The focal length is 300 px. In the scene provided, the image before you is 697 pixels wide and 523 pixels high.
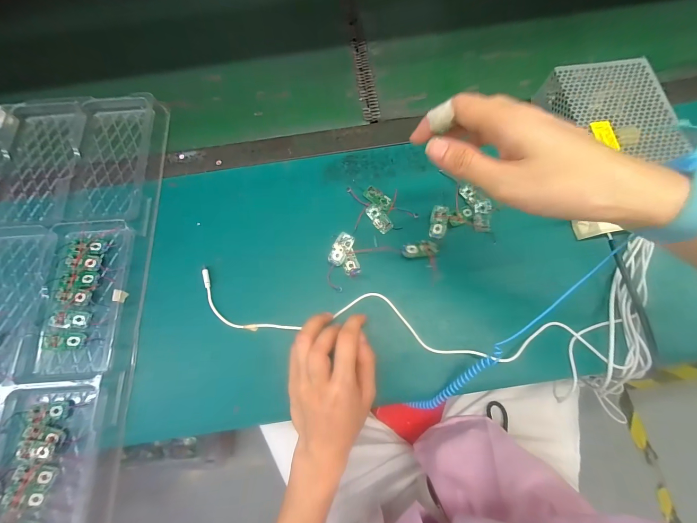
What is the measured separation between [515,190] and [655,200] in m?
0.064

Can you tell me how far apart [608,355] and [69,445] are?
54.4 centimetres

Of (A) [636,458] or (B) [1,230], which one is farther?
(A) [636,458]

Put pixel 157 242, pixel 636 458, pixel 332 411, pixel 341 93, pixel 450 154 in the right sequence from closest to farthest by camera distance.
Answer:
pixel 450 154 < pixel 332 411 < pixel 157 242 < pixel 341 93 < pixel 636 458

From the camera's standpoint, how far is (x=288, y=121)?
40.9cm

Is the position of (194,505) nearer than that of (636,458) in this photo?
No

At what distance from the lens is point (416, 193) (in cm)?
36.5

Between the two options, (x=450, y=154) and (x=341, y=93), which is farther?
(x=341, y=93)

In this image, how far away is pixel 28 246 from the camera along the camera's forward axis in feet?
1.171

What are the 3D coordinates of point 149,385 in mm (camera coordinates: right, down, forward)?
(-212, 132, 316)

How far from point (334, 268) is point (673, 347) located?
0.430 m

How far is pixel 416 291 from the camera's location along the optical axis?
1.108 feet

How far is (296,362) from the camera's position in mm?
273

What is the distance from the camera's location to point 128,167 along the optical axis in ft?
1.261

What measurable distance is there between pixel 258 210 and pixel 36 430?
0.308m

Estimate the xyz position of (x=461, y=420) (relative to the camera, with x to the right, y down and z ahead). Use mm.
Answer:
(175, 245, 459)

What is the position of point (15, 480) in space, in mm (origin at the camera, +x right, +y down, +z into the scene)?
(-311, 205, 278)

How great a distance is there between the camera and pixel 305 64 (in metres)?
0.438

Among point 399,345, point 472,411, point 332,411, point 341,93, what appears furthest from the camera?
point 472,411

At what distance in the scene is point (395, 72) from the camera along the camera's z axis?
422 millimetres

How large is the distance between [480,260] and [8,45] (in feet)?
3.200

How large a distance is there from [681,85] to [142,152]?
760 millimetres

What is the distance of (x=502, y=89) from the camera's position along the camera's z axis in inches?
16.30
